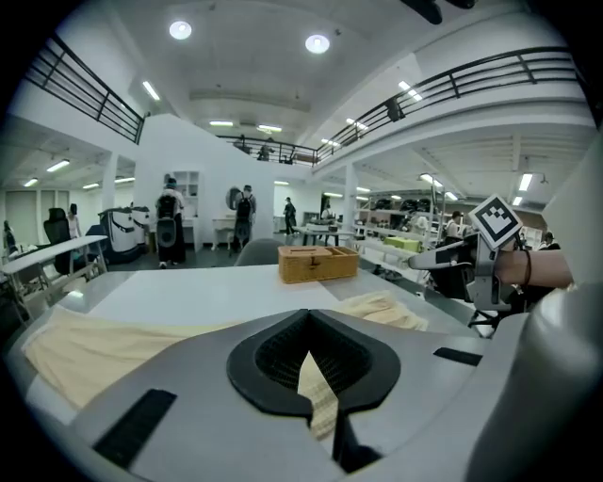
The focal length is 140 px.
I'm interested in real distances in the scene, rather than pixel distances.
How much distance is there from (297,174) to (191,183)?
12.700 ft

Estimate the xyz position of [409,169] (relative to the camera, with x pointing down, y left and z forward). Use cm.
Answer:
(-189.8, -280.7, 315.2)

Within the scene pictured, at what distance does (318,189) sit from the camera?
6861mm

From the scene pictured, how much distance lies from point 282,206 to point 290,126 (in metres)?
4.817

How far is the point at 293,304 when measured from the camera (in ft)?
1.192

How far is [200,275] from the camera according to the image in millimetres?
452

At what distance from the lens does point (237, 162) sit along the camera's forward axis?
10.626ft

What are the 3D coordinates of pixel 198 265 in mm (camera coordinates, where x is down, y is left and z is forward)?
(449, 1891, 2138)

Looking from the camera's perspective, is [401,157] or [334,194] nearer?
[401,157]

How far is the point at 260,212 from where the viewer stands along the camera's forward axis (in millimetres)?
3750

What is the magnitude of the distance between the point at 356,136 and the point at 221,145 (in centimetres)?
368.0

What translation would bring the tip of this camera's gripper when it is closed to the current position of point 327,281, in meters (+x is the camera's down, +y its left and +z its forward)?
(0.100, -0.069, 0.389)

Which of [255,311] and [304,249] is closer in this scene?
[255,311]

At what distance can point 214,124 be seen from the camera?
5.432 meters

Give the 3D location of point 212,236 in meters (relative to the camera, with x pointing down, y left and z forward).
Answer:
(-0.070, 2.394, 3.269)

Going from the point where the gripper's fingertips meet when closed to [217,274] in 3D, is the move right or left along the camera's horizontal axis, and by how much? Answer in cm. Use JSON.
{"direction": "left", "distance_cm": 34.3}

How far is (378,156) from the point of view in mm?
2730

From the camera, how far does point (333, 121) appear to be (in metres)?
5.374

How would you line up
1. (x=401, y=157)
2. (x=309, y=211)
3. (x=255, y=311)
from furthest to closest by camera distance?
(x=309, y=211) → (x=401, y=157) → (x=255, y=311)

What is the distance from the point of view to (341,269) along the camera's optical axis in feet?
1.734

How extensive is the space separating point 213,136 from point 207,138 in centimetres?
15.3

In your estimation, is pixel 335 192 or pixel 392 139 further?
pixel 335 192

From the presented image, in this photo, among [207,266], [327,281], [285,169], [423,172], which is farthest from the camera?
[285,169]

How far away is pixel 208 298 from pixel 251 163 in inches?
155.62

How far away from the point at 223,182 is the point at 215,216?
88.9cm

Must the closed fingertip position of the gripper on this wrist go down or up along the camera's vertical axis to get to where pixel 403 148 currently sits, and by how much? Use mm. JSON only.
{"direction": "up", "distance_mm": 1767}

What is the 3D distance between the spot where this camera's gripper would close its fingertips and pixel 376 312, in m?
0.282
